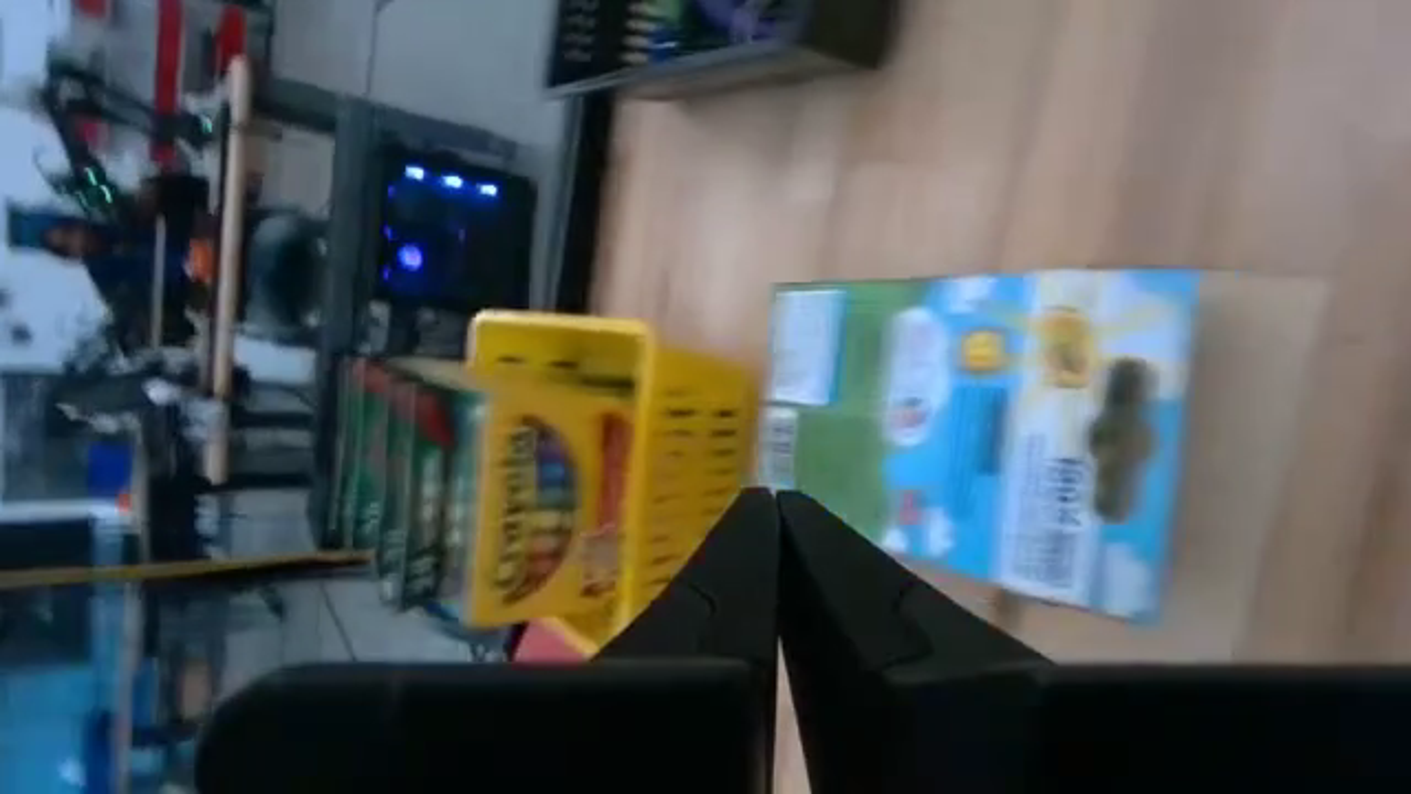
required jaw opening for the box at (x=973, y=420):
6.9 cm.
